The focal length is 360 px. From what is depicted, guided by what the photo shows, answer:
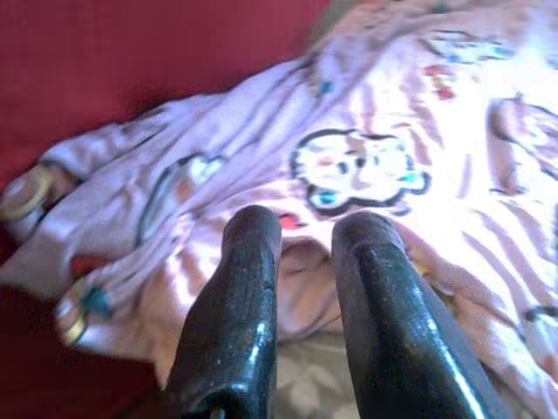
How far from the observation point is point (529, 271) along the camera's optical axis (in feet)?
1.20

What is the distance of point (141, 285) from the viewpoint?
0.41 meters

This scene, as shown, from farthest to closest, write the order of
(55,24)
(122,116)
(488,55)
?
(488,55)
(122,116)
(55,24)

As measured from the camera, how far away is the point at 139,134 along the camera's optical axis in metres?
0.45

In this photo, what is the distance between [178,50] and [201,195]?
184 millimetres

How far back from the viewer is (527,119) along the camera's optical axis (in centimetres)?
61.4

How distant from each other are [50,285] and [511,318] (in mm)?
489

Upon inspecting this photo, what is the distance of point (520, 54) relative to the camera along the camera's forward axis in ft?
2.62

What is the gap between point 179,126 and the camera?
472 millimetres

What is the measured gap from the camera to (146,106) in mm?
479

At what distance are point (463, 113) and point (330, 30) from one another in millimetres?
365

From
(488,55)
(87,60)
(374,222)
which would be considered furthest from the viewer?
(488,55)

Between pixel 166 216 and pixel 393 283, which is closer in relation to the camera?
pixel 393 283

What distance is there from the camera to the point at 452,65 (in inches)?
29.06

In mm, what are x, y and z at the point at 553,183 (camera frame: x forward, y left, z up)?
(497, -391, 36)

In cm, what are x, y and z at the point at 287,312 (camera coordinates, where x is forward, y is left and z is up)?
(34.2, -0.6, -10.1)

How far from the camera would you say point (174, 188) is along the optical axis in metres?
0.43

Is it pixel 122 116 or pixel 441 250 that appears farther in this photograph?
pixel 122 116

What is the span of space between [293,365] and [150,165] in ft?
0.94

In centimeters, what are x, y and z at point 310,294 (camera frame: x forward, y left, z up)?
(34.7, -3.0, -8.5)

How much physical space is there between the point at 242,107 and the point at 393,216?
0.28 metres

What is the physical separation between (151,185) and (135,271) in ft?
0.34

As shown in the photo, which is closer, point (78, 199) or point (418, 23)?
point (78, 199)
